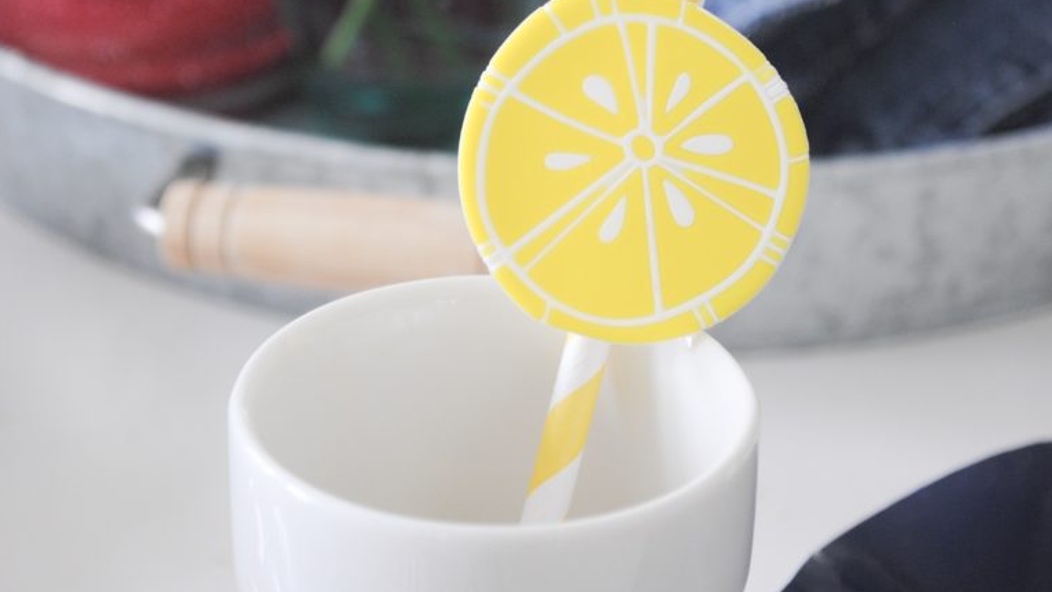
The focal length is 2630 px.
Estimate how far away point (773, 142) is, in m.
0.435
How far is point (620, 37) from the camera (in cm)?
43.0
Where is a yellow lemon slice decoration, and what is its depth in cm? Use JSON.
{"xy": [632, 165], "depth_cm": 43.6}
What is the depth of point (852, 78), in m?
0.703
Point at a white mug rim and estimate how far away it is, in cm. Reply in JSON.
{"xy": [469, 528], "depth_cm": 41.4}
